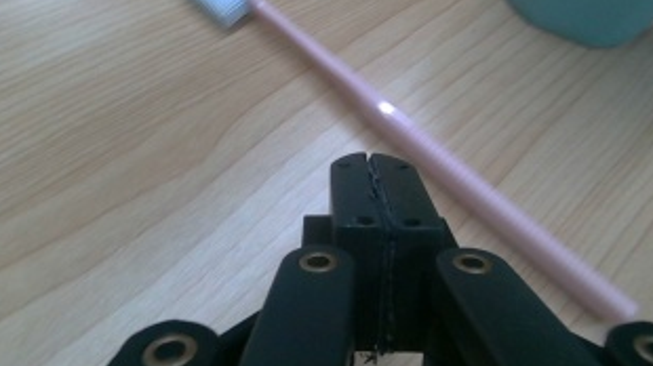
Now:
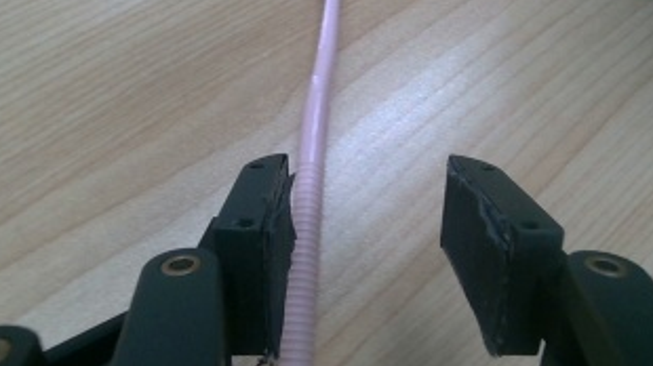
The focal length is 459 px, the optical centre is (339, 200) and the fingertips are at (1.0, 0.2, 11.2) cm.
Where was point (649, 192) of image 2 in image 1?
[564, 220]
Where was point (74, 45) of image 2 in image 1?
[0, 90]
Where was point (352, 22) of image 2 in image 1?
[282, 68]
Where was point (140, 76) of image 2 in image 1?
[68, 120]
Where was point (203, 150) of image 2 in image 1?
[130, 192]
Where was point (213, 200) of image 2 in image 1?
[139, 243]
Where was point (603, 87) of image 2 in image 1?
[517, 126]
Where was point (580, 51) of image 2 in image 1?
[495, 94]
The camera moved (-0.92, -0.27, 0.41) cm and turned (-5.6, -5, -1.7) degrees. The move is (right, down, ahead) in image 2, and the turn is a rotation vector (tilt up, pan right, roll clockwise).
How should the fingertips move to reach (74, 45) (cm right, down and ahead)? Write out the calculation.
Match in image 1: (0, 90)
Lens distortion: small, but the shift is too small to rely on once the turn is undone
Depth ≈ 14.3 cm
Right of the camera = (x - centre x) × depth / focal length = (74 - 339) × 14.3 / 459 = -8.3 cm
Down from the camera = (y - centre y) × depth / focal length = (45 - 200) × 14.3 / 459 = -4.8 cm
Offset = (right, down, depth) - fingertips = (-8.3, -4.8, 14.3) - (1.0, 0.2, 11.2) = (-9.3, -5.0, 3.1) cm
Between the fingers? no
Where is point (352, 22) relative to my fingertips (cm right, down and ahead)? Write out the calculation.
Match in image 1: (282, 68)
Lens distortion: small
Without the rotation = (282, 68) rotated by (5.6, 5, 1.7) degrees = (326, 18)
Disparity in x = 326 - 352 = -26 px
Pixels from centre = 326 - 339 = -13 px
Depth = (focal length × move right - pixels from centre × move ahead) / disparity = (459 × (-0.92) - (-13) × 0.41) / (-26) = (-422.28 - (-5.33)) / (-26) = -416.95 / (-26) = 16.0 cm
Right of the camera = (x - centre x) × depth / focal length = (352 - 339) × 16.0 / 459 = 0.5 cm
Down from the camera = (y - centre y) × depth / focal length = (22 - 200) × 16.0 / 459 = -6.2 cm
Offset = (right, down, depth) - fingertips = (0.5, -6.2, 16.0) - (1.0, 0.2, 11.2) = (-0.5, -6.4, 4.8) cm
Between the fingers? no
